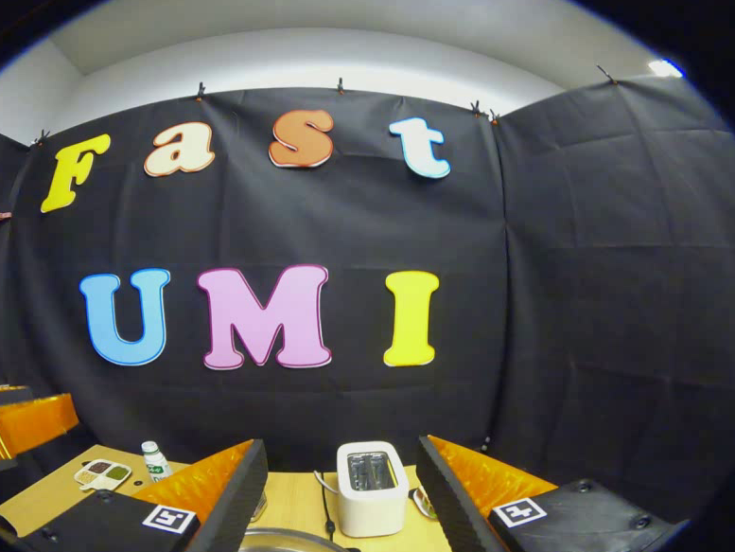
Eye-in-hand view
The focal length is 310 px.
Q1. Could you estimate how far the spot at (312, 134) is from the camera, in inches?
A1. 38.8

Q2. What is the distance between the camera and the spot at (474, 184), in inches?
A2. 43.7

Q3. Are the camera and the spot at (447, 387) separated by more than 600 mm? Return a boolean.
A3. True

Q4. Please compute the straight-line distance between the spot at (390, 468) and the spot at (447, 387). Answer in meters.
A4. 0.508

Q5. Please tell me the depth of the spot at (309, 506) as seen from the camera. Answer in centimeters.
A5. 49.9

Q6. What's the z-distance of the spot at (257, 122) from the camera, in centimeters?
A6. 93.3

